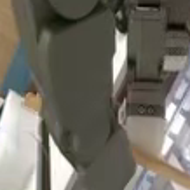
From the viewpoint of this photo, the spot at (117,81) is 571mm away.
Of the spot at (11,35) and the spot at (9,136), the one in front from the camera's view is the spot at (9,136).
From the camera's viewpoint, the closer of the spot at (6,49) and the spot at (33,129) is the spot at (33,129).
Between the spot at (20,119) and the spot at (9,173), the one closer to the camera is the spot at (9,173).
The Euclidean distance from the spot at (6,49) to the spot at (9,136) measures 1720mm.
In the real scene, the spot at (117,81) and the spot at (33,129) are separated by 621mm, point to point.
